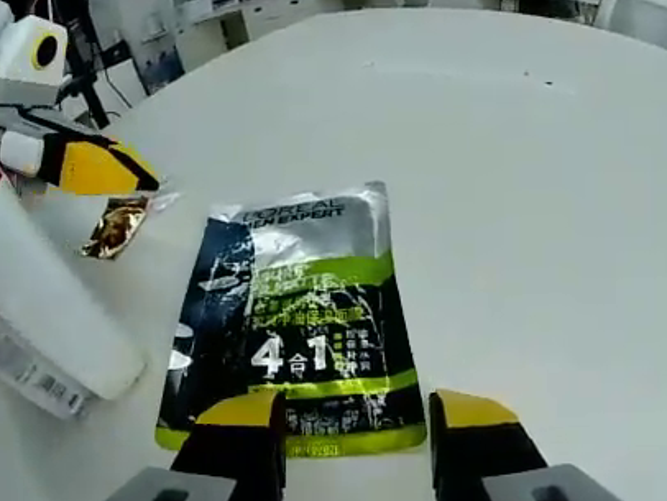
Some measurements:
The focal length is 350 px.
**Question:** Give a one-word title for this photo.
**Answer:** Tabletop

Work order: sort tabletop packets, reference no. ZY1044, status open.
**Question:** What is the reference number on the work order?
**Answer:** Reference no. ZY1044

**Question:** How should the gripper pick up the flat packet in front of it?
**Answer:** Pinch it gently by an edge so the thin, shiny packaging doesn't tear.

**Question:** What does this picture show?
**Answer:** A gripper with yellow and black fingers is over a white table with a L'Oreal Men Expert packet, a small shiny brown wrapper and a white container on it.

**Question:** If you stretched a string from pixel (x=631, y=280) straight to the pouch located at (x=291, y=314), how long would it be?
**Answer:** 6.9 inches.

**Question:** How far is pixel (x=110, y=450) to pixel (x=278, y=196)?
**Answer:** 7.6 inches.

